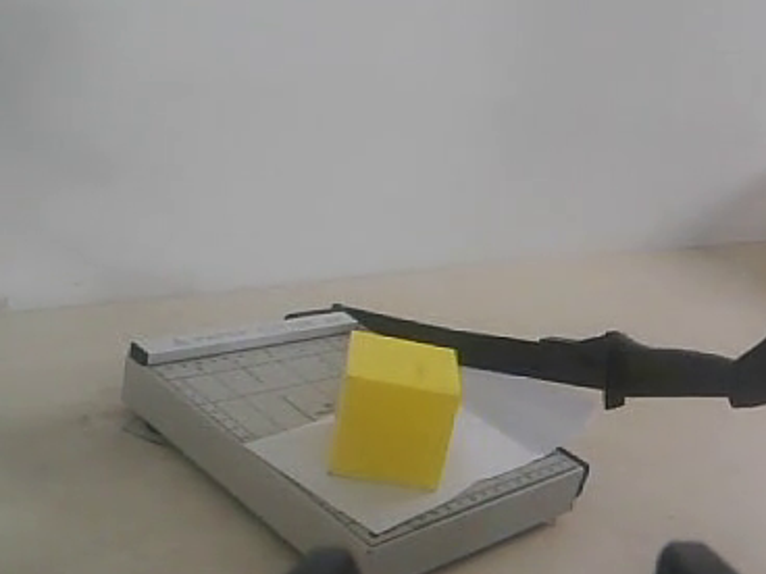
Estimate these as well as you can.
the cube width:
6 centimeters.
